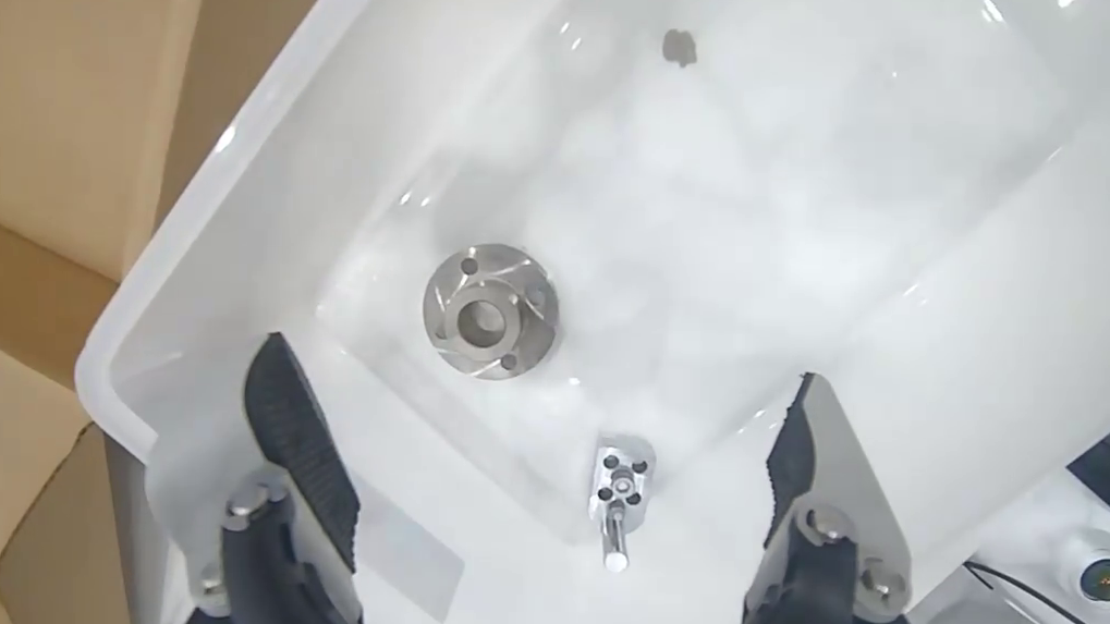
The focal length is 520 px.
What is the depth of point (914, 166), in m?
0.183
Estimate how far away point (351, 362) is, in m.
0.225
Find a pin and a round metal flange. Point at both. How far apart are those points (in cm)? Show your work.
Pin: pixel (619, 498), depth: about 23.2 cm
Round metal flange: pixel (488, 312), depth: about 20.6 cm
Difference across the image: about 9.9 cm
Depth difference = 23.2 - 20.6 = 2.6 cm
Total distance = sqrt(difference across the image^2 + depth difference^2) = sqrt(9.9^2 + 2.6^2) = 10.2 cm
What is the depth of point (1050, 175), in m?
0.177
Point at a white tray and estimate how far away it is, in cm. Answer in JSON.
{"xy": [190, 213], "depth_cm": 12.2}
